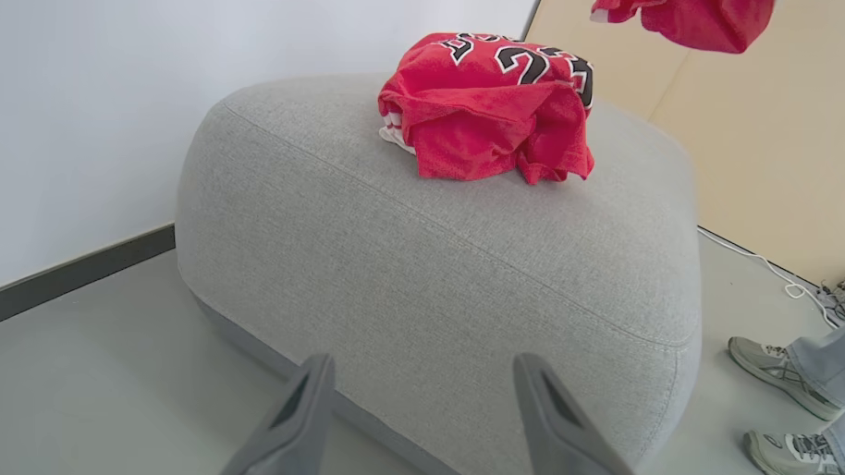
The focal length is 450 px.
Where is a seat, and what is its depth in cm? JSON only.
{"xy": [443, 261], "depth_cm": 36.3}
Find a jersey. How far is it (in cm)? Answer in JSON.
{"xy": [489, 114], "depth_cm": 34.3}
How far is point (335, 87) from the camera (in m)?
0.468
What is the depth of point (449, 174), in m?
0.375
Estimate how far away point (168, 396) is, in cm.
52.0
